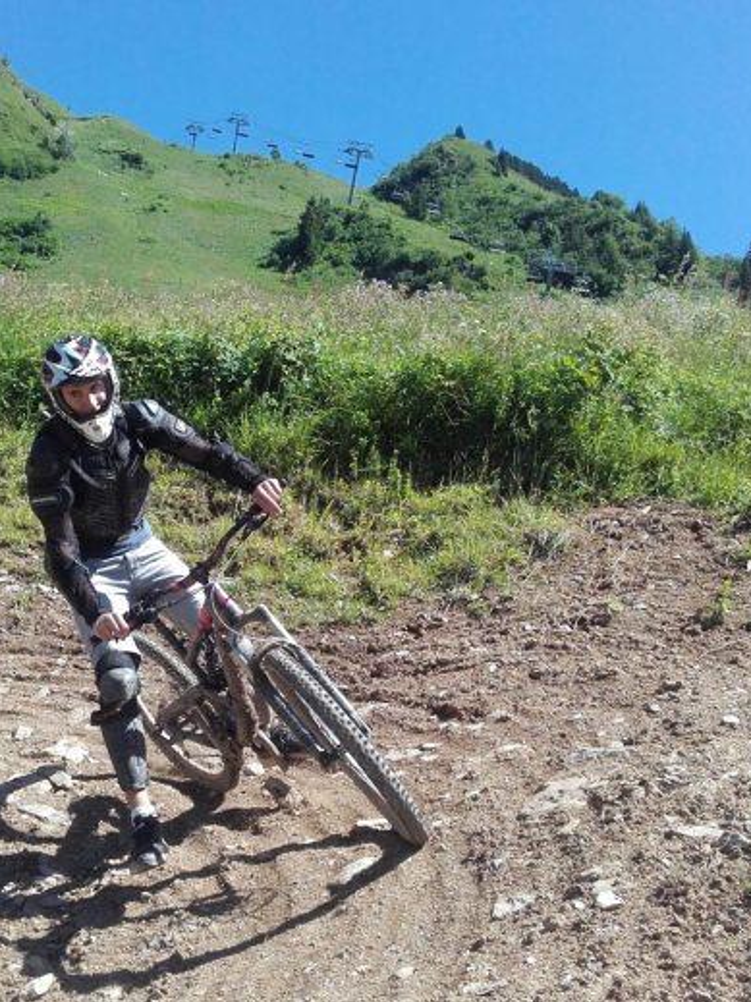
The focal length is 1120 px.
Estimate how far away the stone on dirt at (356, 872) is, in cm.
487.5
